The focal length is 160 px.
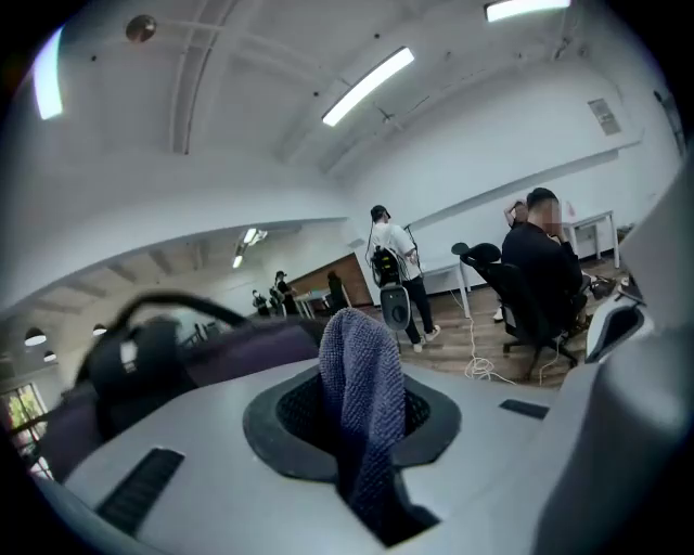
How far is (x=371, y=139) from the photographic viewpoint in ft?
7.778

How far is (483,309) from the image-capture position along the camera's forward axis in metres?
1.855

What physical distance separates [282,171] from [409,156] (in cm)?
217.5

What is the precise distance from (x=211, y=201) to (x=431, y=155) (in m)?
3.269

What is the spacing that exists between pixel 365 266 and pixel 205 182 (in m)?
3.232

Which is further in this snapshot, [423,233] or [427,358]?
[423,233]

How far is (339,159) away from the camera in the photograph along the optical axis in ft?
8.959

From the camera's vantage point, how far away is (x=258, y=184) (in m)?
2.076

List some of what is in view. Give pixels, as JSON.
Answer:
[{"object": "blue-grey knitted cloth", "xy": [363, 402]}]

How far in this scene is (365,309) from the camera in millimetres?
3947

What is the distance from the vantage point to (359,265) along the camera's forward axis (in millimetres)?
3821

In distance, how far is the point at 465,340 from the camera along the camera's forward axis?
1489 mm

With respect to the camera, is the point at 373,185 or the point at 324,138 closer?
the point at 324,138

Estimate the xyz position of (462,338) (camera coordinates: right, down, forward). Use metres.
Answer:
(1.269, 0.685, 1.550)

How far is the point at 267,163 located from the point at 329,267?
9.458 feet

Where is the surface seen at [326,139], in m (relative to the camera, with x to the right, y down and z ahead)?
(-0.364, -2.372, 2.321)

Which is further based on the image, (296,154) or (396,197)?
(396,197)

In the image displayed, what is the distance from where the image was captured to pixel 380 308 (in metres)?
3.667
